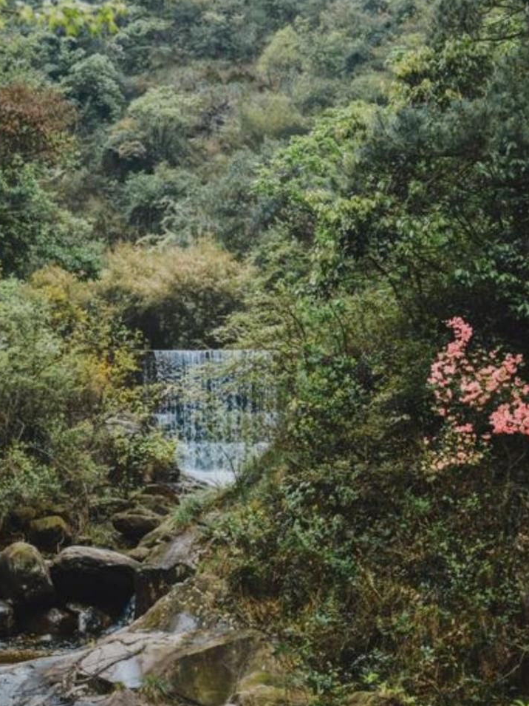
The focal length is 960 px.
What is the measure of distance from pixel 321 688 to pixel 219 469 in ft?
39.6

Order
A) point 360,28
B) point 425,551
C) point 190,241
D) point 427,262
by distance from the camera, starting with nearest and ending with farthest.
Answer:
point 425,551 → point 427,262 → point 190,241 → point 360,28

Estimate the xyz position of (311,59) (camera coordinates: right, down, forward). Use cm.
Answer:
(185, -1168, 3935)

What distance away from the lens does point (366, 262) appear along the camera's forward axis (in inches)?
450

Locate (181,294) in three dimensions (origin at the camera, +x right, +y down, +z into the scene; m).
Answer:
(-2.35, -1.63, 27.18)

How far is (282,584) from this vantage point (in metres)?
10.4

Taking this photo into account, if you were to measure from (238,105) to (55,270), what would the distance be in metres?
19.0

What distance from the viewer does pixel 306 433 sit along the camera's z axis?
35.9 ft

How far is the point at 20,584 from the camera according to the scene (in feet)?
46.4

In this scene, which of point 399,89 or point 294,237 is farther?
point 294,237

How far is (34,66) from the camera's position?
129ft

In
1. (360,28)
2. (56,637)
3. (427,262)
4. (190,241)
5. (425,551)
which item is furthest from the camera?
(360,28)

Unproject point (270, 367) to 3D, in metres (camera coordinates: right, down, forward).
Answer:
(0.07, 0.20, 12.88)

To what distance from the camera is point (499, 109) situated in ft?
33.5

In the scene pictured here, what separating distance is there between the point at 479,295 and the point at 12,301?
35.3 ft

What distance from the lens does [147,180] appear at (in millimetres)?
36617

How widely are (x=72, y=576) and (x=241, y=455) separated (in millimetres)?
3868

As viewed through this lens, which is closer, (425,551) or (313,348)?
(425,551)

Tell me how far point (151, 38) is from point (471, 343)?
37768 millimetres

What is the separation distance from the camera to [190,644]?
1027cm

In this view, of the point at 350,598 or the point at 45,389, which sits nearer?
the point at 350,598

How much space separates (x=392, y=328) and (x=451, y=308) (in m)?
1.04

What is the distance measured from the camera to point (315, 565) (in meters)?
10.1
